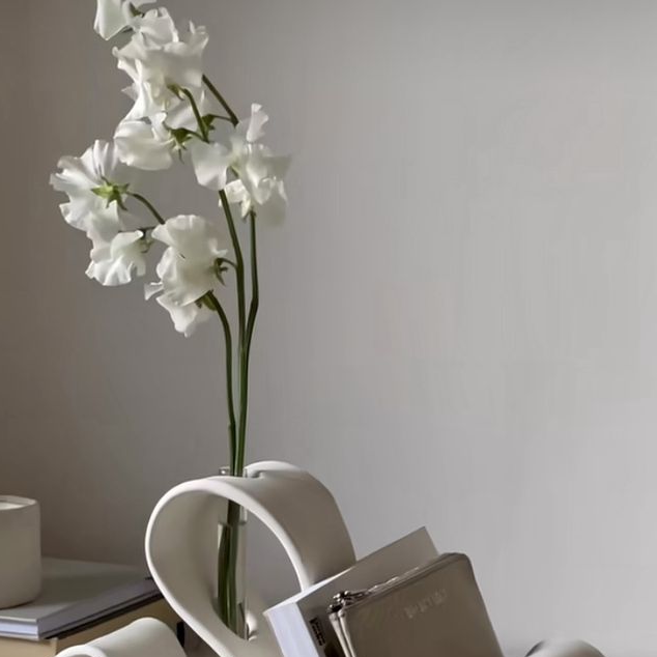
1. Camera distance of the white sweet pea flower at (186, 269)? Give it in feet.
4.6
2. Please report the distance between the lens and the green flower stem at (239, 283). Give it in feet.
4.8
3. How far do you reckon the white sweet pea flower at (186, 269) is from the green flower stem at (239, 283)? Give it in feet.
0.2
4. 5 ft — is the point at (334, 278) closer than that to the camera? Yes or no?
no
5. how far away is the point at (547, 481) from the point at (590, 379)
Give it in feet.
0.3
